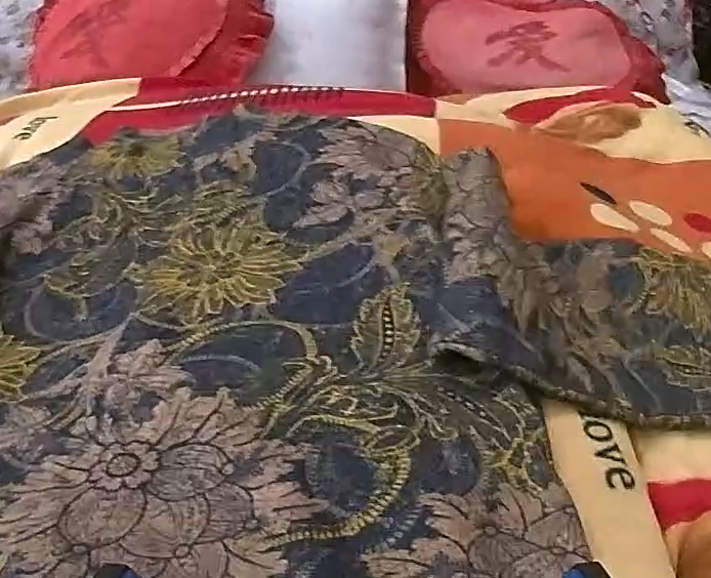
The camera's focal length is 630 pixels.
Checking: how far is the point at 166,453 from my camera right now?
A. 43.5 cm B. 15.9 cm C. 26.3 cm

C

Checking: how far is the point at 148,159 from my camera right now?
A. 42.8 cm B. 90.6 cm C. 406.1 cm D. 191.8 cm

A

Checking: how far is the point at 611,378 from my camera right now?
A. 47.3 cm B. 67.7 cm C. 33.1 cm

C

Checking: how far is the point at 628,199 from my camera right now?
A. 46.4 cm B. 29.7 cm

A

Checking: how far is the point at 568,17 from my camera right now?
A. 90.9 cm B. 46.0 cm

A

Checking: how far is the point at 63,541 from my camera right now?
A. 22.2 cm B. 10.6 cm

A

